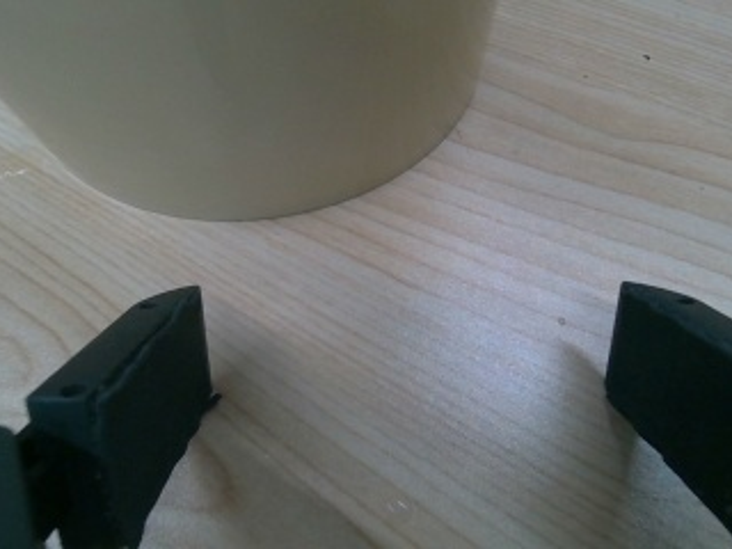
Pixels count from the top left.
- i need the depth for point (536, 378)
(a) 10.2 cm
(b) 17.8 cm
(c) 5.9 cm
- a
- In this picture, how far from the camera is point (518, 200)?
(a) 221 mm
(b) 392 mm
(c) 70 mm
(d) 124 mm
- d
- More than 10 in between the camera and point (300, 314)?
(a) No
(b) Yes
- a
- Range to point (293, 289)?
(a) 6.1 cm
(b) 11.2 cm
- b
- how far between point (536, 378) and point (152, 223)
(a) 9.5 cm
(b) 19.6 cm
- a
